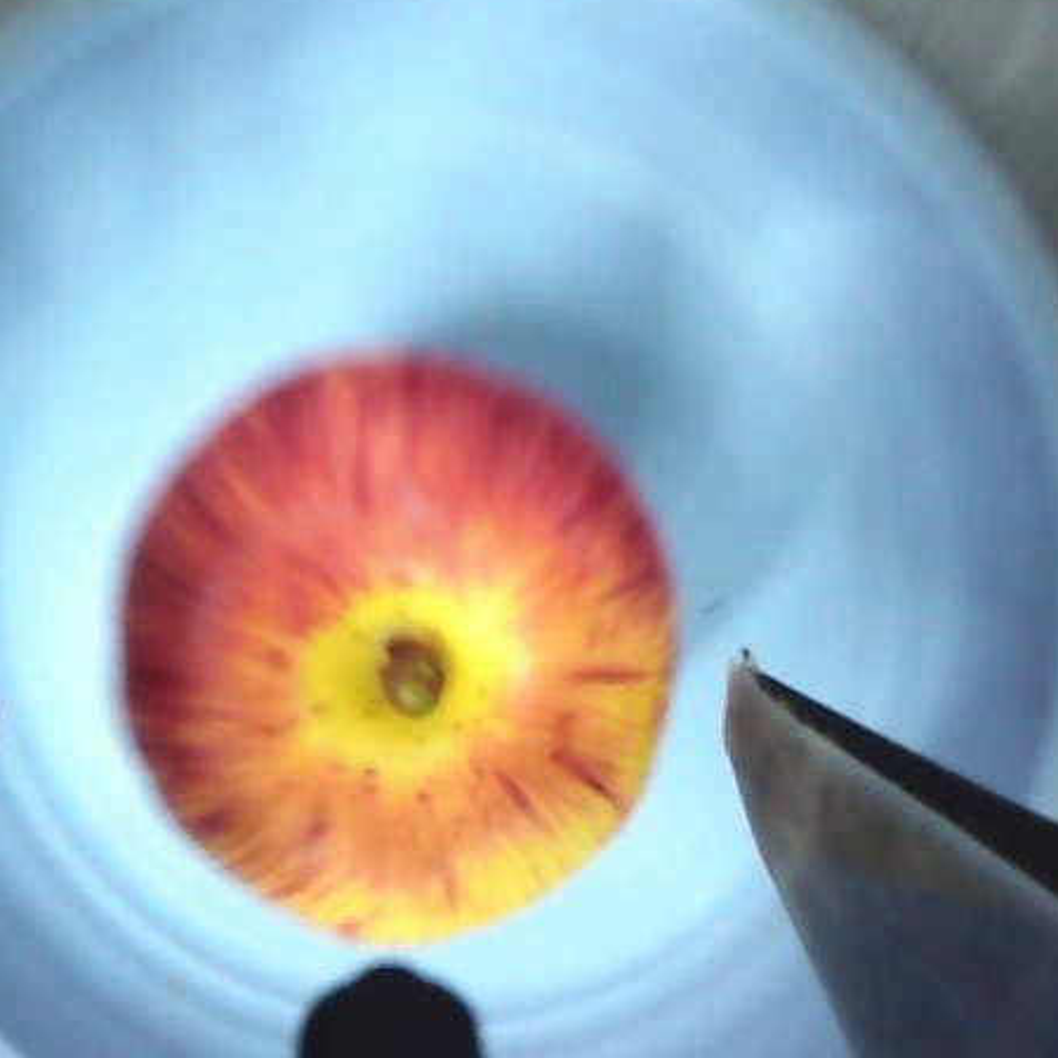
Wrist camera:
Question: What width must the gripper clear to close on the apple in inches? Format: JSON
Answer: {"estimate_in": 2.5}

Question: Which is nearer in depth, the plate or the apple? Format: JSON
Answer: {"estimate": "apple"}

